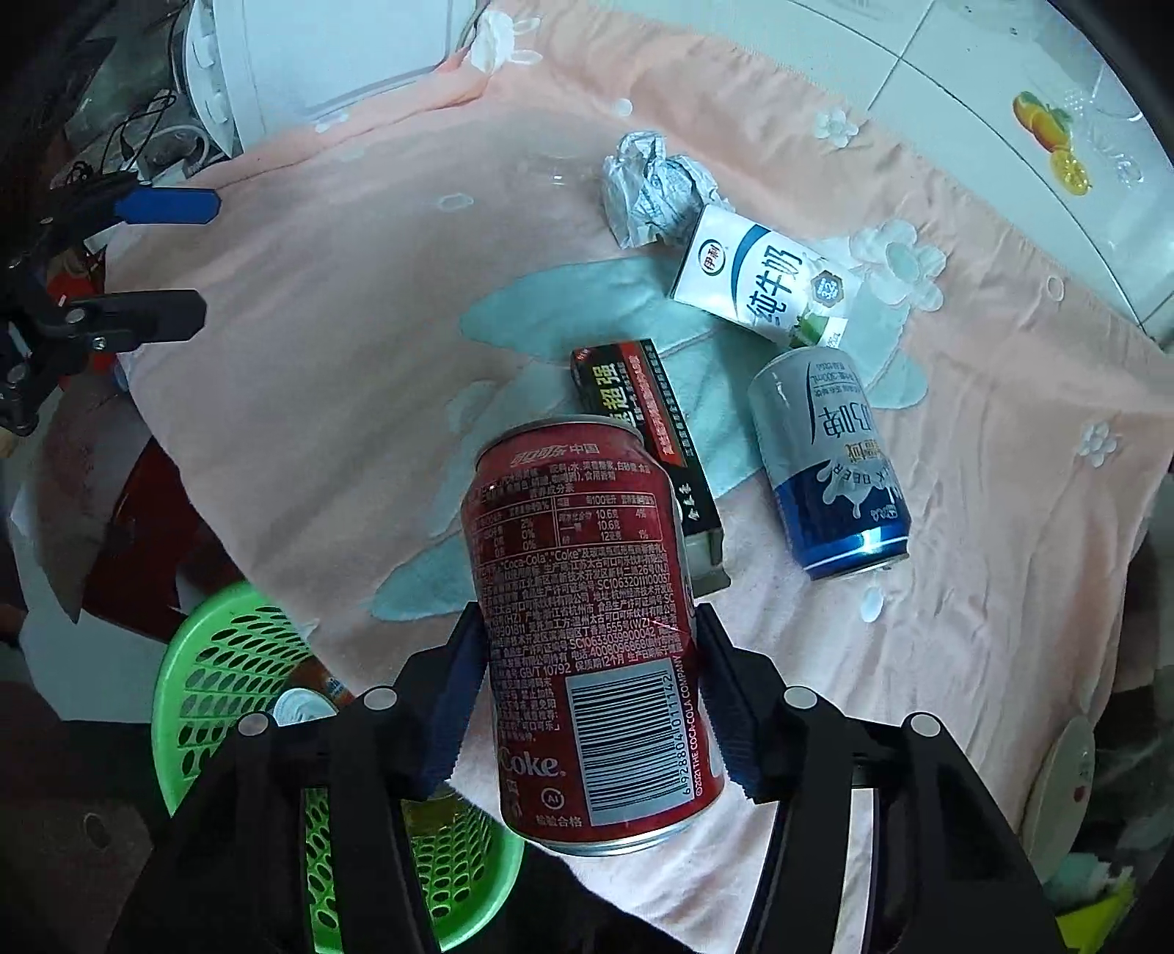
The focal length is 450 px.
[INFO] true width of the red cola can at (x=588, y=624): 49 millimetres.
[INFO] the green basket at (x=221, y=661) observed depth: 236 millimetres.
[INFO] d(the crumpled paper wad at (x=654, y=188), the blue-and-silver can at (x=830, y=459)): 190 millimetres.
